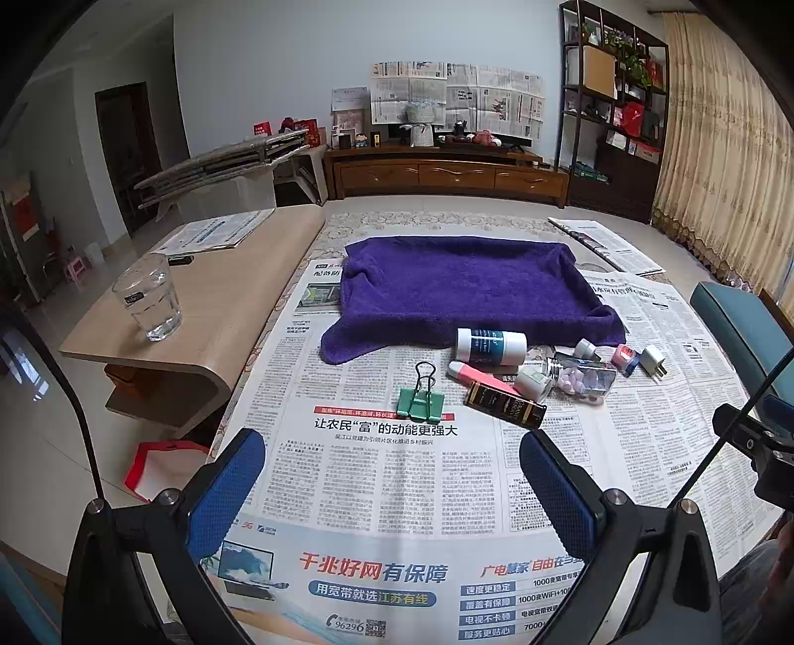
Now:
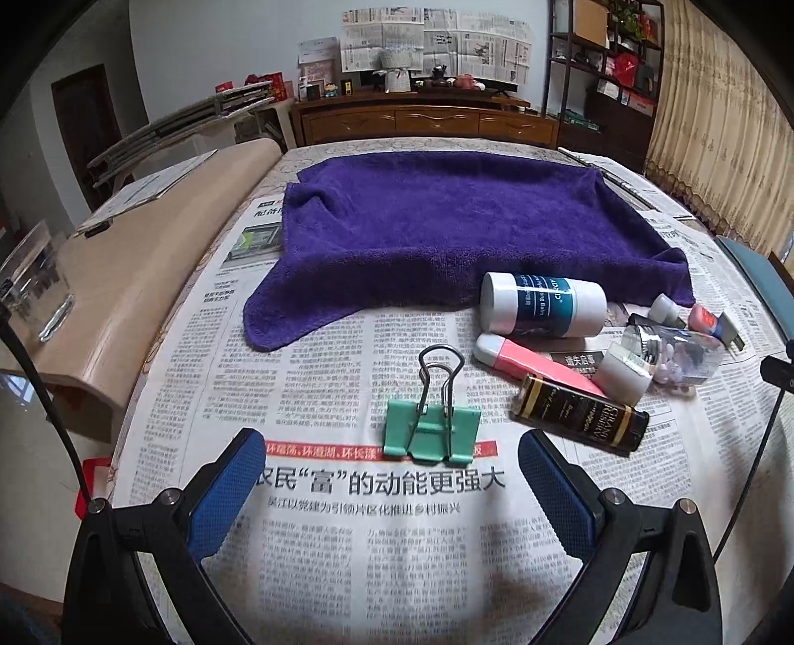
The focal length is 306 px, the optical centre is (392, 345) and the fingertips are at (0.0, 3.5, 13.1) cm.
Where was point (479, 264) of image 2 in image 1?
[454, 323]
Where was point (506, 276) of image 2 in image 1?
[466, 330]
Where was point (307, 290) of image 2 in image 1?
[358, 333]
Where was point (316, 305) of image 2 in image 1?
[363, 342]
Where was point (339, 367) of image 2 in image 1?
[375, 374]
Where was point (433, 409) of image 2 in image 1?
[421, 392]
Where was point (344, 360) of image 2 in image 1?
[378, 371]
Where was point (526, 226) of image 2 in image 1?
[497, 294]
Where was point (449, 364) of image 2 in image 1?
[429, 371]
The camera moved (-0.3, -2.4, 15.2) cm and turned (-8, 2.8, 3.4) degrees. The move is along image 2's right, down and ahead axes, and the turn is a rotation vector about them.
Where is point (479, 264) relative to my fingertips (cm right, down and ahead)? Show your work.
In image 1: (454, 323)
Lens distortion: too large to triangulate
Depth ≈ 17.0 cm
Right of the camera ≈ 5.1 cm
Down from the camera ≈ -4.8 cm
From the fingertips = (right, down, depth) - fingertips = (5.1, -4.8, 17.0) - (0.0, 3.5, 13.1) = (5.1, -8.3, 3.9) cm
Between the fingers? no
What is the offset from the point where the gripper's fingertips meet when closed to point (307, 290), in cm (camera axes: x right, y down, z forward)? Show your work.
In image 1: (358, 333)
Lens distortion: too large to triangulate
Depth ≈ 17.7 cm
Right of the camera ≈ -5.1 cm
Down from the camera ≈ -3.3 cm
From the fingertips = (right, down, depth) - fingertips = (-5.1, -3.3, 17.7) - (0.0, 3.5, 13.1) = (-5.1, -6.8, 4.6) cm
Between the fingers? no
